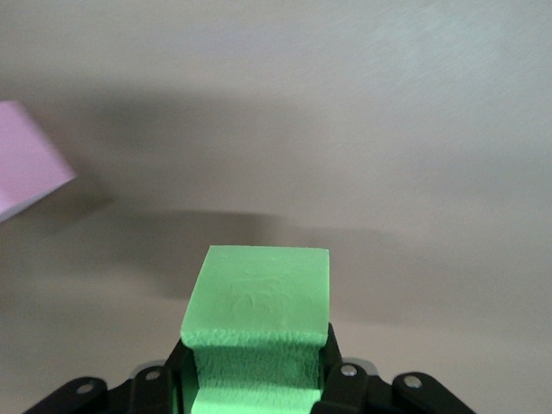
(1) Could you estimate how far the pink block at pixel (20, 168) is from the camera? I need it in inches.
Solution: 8 inches
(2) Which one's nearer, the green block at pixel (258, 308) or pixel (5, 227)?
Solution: the green block at pixel (258, 308)
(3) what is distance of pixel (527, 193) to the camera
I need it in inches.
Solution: 9 inches
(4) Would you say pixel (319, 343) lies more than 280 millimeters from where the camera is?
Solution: no
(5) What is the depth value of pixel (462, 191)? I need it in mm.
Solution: 234 millimeters
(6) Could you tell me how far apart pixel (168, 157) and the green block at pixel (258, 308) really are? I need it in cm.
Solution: 14 centimeters
